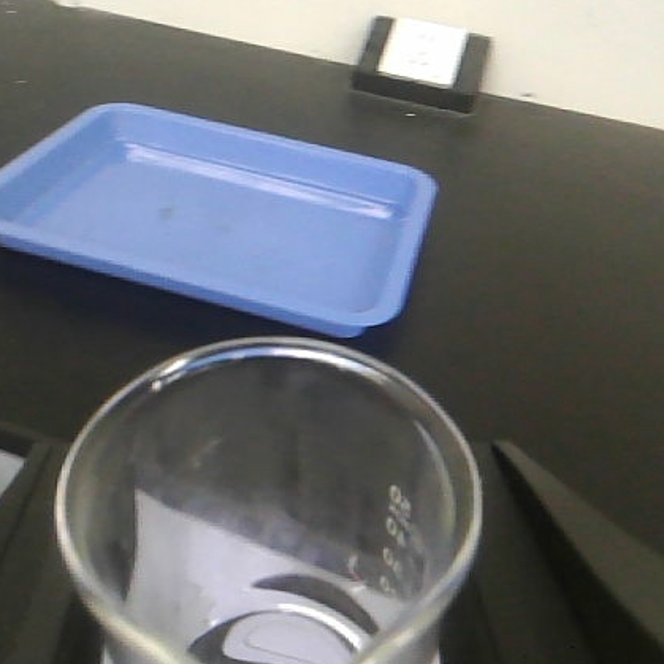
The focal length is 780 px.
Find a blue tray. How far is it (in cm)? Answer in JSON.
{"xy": [274, 227], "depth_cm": 63.8}
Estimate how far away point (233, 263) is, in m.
0.589
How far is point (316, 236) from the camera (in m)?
0.634
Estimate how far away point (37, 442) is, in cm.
42.0
